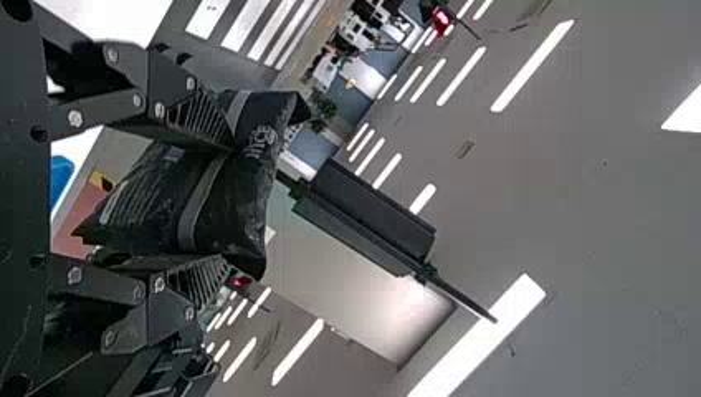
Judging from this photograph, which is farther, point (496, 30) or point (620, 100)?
point (496, 30)

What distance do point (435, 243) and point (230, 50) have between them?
2698 millimetres

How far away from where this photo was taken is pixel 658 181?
193.9cm

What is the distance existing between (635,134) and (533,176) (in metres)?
0.770

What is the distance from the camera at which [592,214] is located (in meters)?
2.188

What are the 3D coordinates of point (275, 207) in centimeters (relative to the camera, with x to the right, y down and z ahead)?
(-52.0, 7.5, 245.1)

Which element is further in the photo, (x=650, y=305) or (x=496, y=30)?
(x=496, y=30)

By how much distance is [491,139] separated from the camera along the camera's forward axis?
3938 mm

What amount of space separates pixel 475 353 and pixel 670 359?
3.513ft

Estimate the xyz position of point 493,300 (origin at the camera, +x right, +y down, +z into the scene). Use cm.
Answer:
(98.5, 71.9, 247.3)

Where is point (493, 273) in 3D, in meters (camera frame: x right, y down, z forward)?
(1.051, 0.571, 2.640)

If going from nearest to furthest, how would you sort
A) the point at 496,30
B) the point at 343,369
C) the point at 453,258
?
the point at 453,258
the point at 343,369
the point at 496,30

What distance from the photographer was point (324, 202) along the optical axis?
168.1cm

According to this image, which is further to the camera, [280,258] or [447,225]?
[447,225]

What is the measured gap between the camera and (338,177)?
1769mm

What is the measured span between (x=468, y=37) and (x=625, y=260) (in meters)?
7.081

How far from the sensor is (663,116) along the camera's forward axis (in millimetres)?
2166

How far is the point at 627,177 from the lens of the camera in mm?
2133

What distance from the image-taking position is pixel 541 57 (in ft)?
13.401

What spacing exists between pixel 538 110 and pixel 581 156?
42.04 inches

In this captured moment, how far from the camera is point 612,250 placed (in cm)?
193.1

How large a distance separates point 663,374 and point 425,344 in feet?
5.194

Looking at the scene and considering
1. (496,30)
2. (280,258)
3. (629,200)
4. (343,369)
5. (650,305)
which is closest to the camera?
(650,305)
